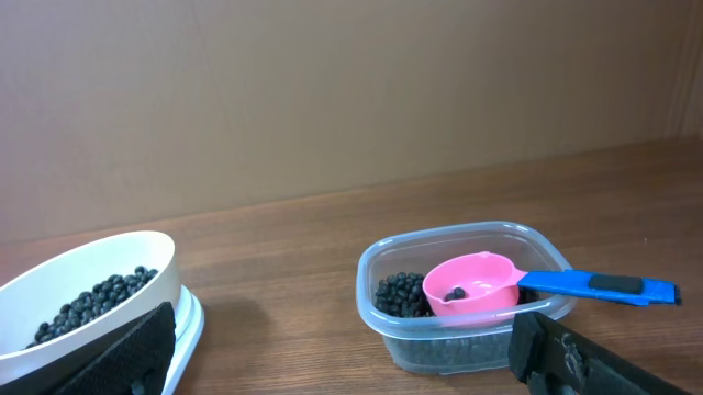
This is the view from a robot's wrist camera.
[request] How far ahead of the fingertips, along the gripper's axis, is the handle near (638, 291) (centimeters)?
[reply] About 9.4 centimeters.
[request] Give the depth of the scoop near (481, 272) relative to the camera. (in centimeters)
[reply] About 31.2 centimeters.
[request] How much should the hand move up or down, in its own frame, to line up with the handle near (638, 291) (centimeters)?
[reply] 6.4 centimeters down.
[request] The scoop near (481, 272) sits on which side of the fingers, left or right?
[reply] Right.
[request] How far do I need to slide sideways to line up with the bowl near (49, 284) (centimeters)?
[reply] 30.3 centimeters to the left.
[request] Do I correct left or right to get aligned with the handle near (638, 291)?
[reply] Right.
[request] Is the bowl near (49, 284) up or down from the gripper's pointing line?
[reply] Down.
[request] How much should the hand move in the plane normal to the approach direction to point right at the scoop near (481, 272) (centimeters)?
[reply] 11.6 centimeters to the right, 11.9 centimeters down.
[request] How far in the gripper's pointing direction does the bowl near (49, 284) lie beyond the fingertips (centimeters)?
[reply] About 21.4 centimeters.
